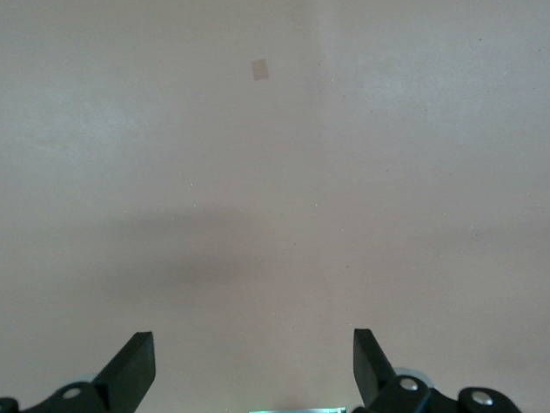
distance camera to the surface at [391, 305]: 60.9 centimeters
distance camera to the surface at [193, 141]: 57.0 centimeters
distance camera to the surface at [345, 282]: 60.5 centimeters
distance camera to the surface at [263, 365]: 64.7 centimeters
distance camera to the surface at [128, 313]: 63.9 centimeters
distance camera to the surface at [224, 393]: 66.5 centimeters
